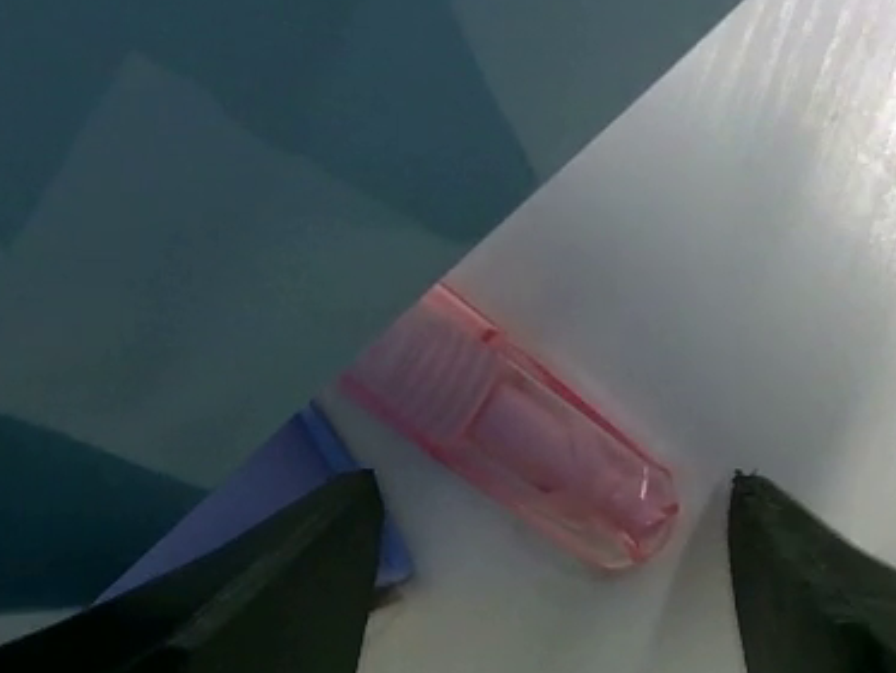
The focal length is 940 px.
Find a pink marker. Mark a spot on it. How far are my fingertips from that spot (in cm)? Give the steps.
Where the fingertips would meet: at (547, 502), depth ≈ 14.9 cm
Pink marker: at (445, 378), depth ≈ 16.2 cm
Forward = object depth - fingertip depth = 16.2 - 14.9 = 1.3 cm
Right of the fingertips ≈ -1.8 cm
Down from the fingertips ≈ -2.0 cm
Distance = √(forward² + right² + down²) = √(1.3² + (-1.8)² + (-2.0)²) = 3.0 cm
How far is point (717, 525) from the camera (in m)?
0.154
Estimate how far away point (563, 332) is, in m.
0.164
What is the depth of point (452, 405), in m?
0.161
